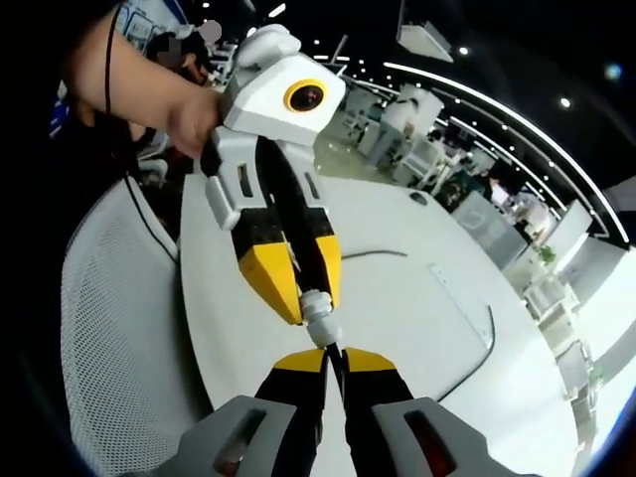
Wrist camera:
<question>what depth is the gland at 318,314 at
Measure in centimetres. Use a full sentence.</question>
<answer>From the viewpoint of this photo, the gland at 318,314 is 11.5 cm away.</answer>
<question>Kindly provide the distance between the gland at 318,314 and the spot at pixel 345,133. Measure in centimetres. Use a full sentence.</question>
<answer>The distance separating the gland at 318,314 and the spot at pixel 345,133 is roughly 489.1 cm.</answer>
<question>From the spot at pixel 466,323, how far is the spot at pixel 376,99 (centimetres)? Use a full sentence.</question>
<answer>The distance of the spot at pixel 466,323 from the spot at pixel 376,99 is about 535.3 cm.</answer>
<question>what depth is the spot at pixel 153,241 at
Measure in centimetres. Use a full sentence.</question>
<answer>The spot at pixel 153,241 appears at a camera distance of 23.8 cm.</answer>
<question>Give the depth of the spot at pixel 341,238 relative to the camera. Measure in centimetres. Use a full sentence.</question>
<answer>The depth of the spot at pixel 341,238 is 48.4 cm.</answer>
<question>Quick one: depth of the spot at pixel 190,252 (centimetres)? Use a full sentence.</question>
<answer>Looking through the camera, the spot at pixel 190,252 is about 30.7 cm away.</answer>
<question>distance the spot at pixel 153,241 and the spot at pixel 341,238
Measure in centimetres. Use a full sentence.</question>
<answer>Between the spot at pixel 153,241 and the spot at pixel 341,238, the distance is 38.5 cm.</answer>
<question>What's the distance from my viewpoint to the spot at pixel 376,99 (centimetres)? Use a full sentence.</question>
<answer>Along the camera's viewing axis, the spot at pixel 376,99 is 412.5 cm out.</answer>
